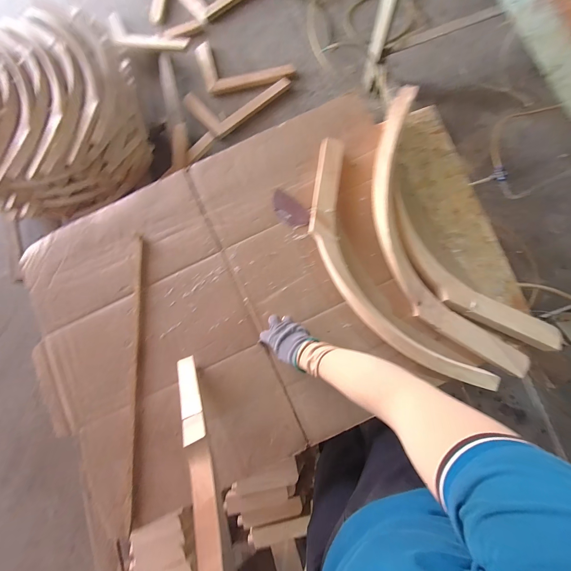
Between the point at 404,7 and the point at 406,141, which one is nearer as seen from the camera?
the point at 406,141

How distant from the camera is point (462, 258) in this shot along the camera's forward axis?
0.629m

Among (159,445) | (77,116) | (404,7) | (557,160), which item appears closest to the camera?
(159,445)

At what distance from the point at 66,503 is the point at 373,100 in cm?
255.9

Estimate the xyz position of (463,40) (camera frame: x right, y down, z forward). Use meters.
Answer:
(0.962, -1.324, 1.482)

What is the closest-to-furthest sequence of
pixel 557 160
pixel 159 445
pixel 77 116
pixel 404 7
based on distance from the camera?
pixel 159 445, pixel 77 116, pixel 557 160, pixel 404 7

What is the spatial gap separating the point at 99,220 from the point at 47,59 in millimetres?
925

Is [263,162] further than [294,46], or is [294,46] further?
[294,46]

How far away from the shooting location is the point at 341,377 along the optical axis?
0.403 meters

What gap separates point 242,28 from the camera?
169.7 cm

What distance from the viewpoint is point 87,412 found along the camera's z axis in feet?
2.093

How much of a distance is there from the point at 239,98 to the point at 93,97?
841mm

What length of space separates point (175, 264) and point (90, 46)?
1.136 meters

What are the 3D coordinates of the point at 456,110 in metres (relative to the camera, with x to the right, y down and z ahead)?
(0.888, -0.910, 1.426)

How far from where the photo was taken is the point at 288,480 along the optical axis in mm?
780

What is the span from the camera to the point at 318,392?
0.605 metres

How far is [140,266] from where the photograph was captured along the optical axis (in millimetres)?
670

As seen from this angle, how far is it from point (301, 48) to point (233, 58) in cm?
40.0

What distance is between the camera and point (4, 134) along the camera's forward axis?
3.356 ft

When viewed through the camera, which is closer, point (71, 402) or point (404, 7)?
point (71, 402)

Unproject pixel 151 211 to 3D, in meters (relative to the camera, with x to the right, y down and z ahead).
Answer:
(-0.342, -0.190, 0.702)

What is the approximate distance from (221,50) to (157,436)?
6.542 ft

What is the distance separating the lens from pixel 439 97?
1.394 metres
